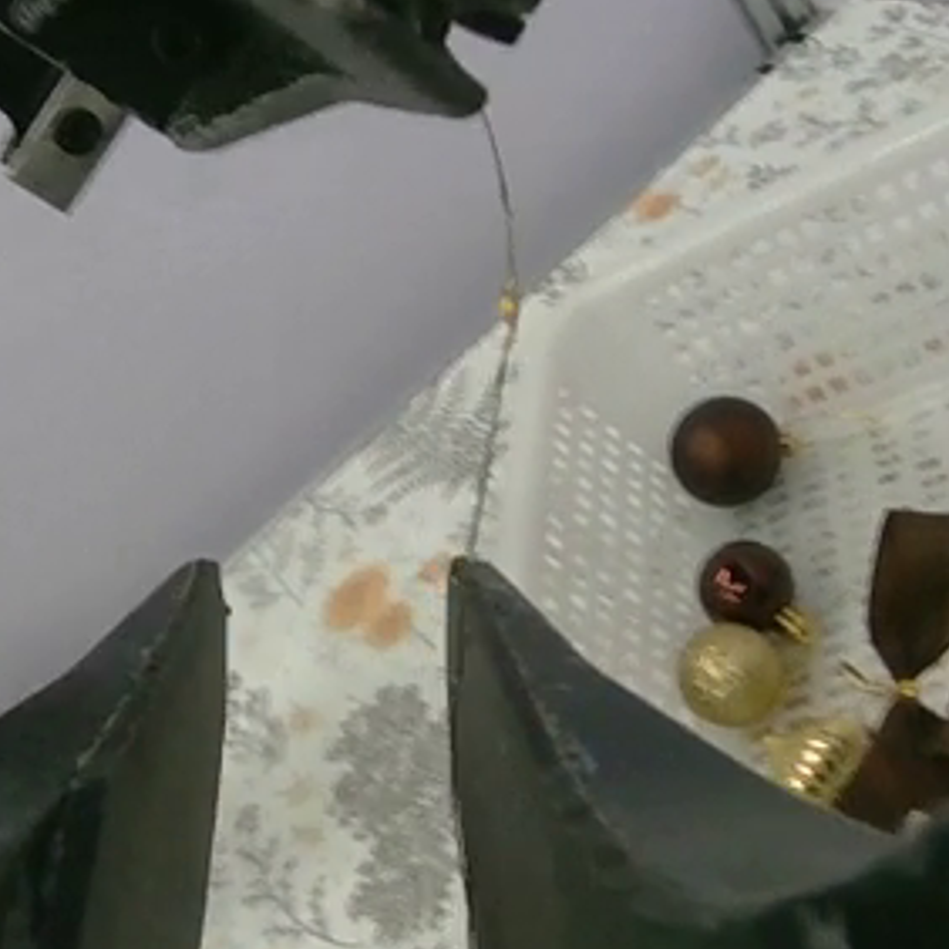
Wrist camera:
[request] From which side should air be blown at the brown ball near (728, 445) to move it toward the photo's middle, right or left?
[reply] right
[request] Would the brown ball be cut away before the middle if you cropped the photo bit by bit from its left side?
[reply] no
